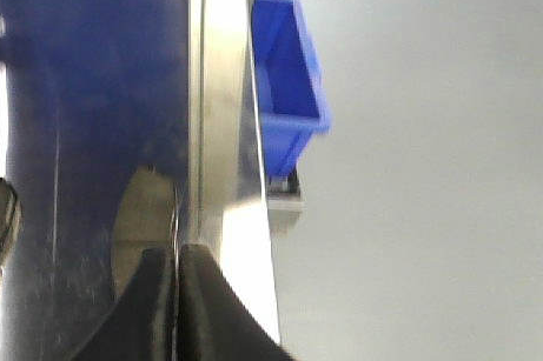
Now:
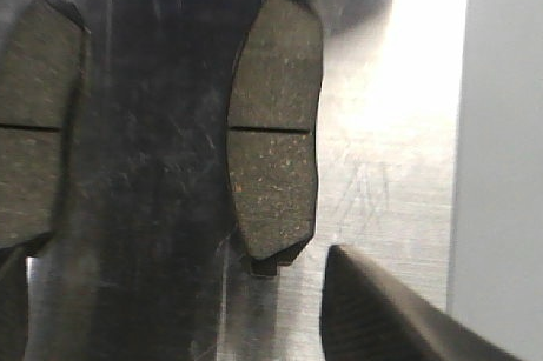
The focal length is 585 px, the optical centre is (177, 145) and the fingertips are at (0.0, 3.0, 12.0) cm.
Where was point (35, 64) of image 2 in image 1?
out of view
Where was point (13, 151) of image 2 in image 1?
out of view
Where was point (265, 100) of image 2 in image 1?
[136, 226]
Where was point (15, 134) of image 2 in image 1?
out of view
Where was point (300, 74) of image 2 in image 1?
[160, 209]
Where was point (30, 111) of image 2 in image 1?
out of view
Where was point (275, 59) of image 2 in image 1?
[142, 203]
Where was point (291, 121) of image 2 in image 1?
[154, 236]
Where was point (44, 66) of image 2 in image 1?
out of view
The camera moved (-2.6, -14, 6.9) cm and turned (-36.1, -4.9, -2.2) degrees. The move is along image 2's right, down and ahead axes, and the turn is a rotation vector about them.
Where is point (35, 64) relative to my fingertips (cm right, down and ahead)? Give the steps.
Match in image 1: out of view, so can't triangulate
Depth by eye ≈ 23.2 cm
Right of the camera = (x − centre x) × depth / focal length = (35 − 177) × 23.2 / 585 = -5.6 cm
Down from the camera = (y − centre y) × depth / focal length = (64 − 145) × 23.2 / 585 = -3.2 cm
From the fingertips = (right, down, depth) − fingertips = (-5.6, -3.2, 23.2) − (0.0, 3.0, 12.0) = (-5.6, -6.2, 11.2) cm
Between the fingers? no
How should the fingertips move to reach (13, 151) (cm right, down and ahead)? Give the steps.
Match in image 1: out of view, so can't triangulate
Depth by eye ≈ 23.1 cm
Right of the camera = (x − centre x) × depth / focal length = (13 − 177) × 23.1 / 585 = -6.5 cm
Down from the camera = (y − centre y) × depth / focal length = (151 − 145) × 23.1 / 585 = 0.2 cm
From the fingertips = (right, down, depth) − fingertips = (-6.5, 0.2, 23.1) − (0.0, 3.0, 12.0) = (-6.5, -2.8, 11.1) cm
Between the fingers? no
